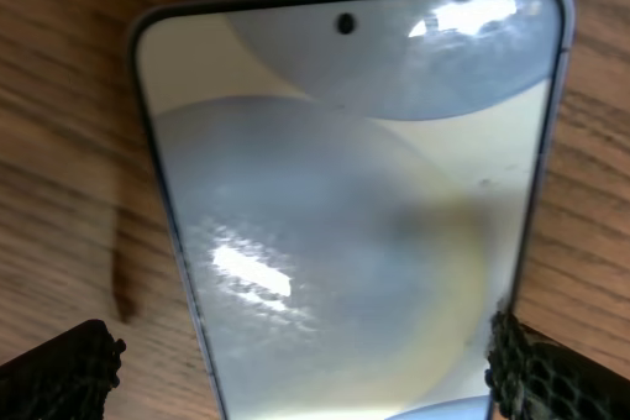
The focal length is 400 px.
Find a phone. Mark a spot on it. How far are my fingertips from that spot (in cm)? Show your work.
Where the fingertips would meet: at (302, 341), depth ~ 9.5 cm
Phone: at (350, 104), depth ~ 7.5 cm
Ahead = object depth - fingertip depth = 7.5 - 9.5 = -2.0 cm
Right of the fingertips ~ 0.9 cm
Down from the fingertips ~ -5.1 cm
Straight-line distance = sqrt(ahead**2 + right**2 + down**2) = sqrt((-2.0)**2 + 0.9**2 + (-5.1)**2) = 5.6 cm
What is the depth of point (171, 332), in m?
0.10
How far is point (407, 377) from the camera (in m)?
0.11
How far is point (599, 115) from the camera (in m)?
0.08
